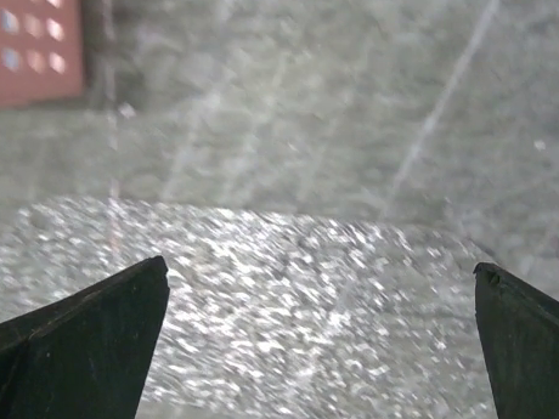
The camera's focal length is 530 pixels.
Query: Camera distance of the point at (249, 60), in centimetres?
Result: 25.5 centimetres, roughly.
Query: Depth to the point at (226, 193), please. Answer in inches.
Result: I'd estimate 10.8 inches.
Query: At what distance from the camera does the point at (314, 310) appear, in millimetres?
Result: Its depth is about 275 millimetres.
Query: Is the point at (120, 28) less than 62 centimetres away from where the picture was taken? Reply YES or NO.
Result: YES.
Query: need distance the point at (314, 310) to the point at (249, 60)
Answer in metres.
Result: roughly 0.130 metres
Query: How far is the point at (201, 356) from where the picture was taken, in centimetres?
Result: 29.9 centimetres from the camera.
